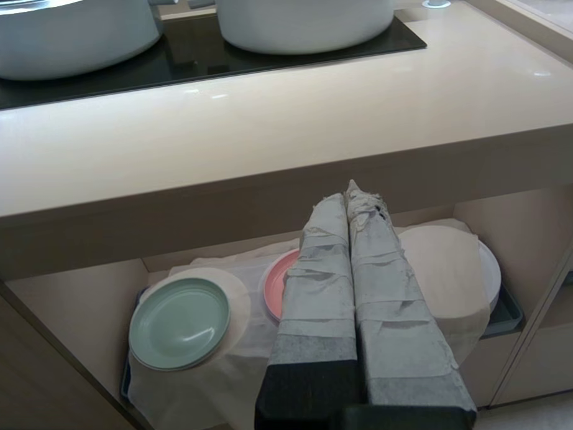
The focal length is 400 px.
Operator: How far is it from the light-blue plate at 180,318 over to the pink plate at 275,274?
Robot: ~203 mm
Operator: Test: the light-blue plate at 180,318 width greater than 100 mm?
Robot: Yes
